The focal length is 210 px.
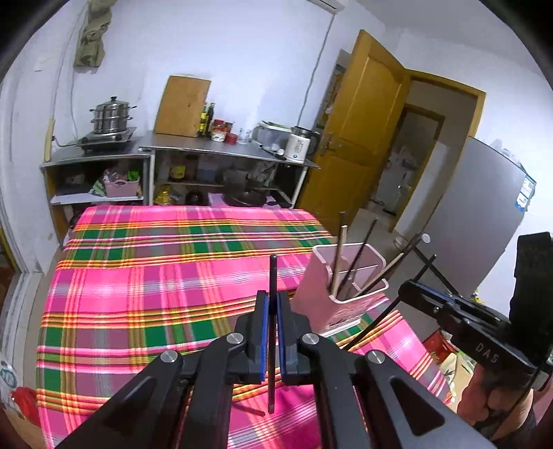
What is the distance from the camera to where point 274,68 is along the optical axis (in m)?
1.24

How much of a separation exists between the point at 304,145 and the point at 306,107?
592 mm

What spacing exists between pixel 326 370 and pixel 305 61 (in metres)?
1.94

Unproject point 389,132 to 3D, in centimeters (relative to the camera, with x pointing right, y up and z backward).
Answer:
(111.2, 105.7, -162.6)

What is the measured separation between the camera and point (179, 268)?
0.39 metres

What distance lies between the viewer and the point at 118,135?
2.664ft

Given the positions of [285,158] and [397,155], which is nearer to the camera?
[285,158]

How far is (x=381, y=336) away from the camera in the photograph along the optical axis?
38.4cm

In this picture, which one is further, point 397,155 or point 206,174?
point 397,155

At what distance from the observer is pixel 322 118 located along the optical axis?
1.56 m

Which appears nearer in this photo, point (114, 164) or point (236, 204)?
point (114, 164)

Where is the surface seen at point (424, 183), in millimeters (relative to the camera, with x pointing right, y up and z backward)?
(2108, 819, -2341)

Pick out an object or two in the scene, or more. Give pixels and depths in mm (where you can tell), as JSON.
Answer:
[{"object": "steamer pot", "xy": [110, 116]}, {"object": "yellow door", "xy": [359, 128], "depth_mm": 1474}, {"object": "table stand steel shelves", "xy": [221, 149], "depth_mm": 1167}, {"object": "grey fridge", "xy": [484, 207]}, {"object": "kettle", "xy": [299, 147], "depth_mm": 1292}, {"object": "wooden board", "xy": [181, 105], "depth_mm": 1137}]

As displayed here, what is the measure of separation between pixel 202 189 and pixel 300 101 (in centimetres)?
110.2

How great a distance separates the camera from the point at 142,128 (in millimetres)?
1144

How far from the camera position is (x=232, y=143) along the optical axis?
1.39m

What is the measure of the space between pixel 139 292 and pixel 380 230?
121.47 inches

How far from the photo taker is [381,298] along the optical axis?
483 mm
